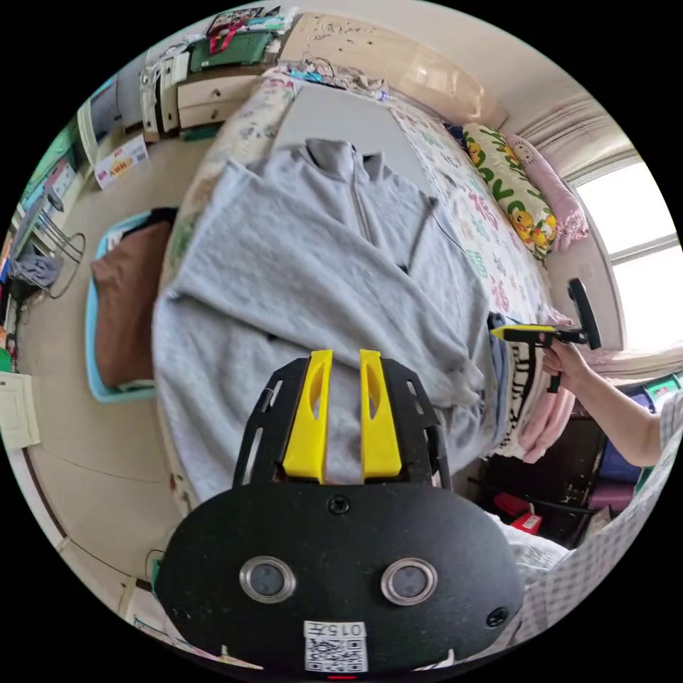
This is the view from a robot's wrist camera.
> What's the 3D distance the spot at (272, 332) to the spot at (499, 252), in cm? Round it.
89 cm
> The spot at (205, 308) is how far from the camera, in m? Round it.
0.25 m
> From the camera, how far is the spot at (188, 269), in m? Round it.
0.24 m
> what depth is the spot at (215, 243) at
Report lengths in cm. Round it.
26 cm
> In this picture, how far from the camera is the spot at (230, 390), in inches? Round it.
8 in
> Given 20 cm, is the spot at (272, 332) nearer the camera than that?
No
